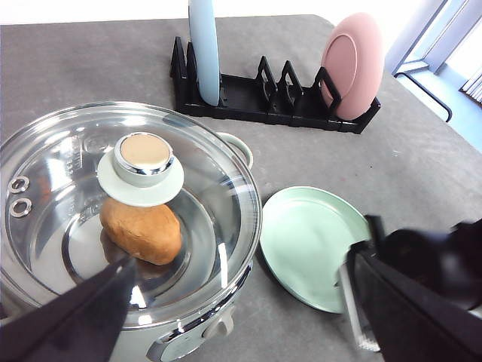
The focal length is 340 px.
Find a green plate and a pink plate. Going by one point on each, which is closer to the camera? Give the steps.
Green plate: at (313, 241), depth ≈ 53.2 cm
Pink plate: at (350, 63), depth ≈ 65.3 cm
Depths: 53.2 < 65.3
Answer: green plate
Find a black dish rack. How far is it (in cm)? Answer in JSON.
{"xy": [263, 97], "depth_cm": 70.5}
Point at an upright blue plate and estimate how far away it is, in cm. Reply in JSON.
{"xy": [203, 52], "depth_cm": 50.9}
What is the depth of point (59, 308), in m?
0.087
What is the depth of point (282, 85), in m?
0.741
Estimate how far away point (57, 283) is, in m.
0.344
